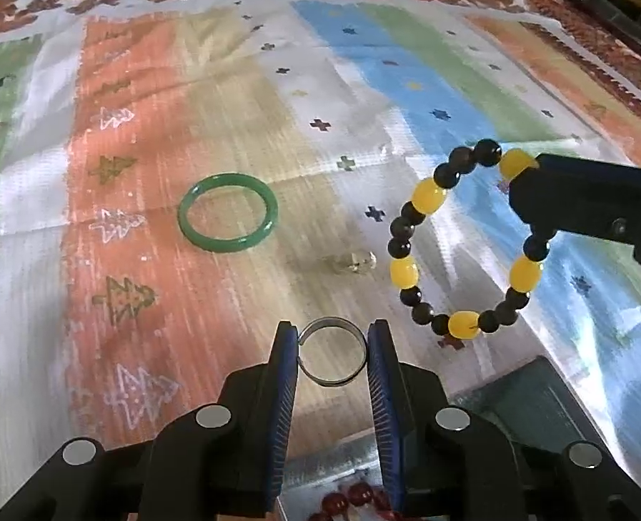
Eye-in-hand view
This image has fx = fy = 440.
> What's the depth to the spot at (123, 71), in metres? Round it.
0.43
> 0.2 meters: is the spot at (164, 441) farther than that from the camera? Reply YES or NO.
NO
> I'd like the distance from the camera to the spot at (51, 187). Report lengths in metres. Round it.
0.31
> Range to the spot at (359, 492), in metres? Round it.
0.20
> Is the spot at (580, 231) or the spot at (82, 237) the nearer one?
spot at (580, 231)
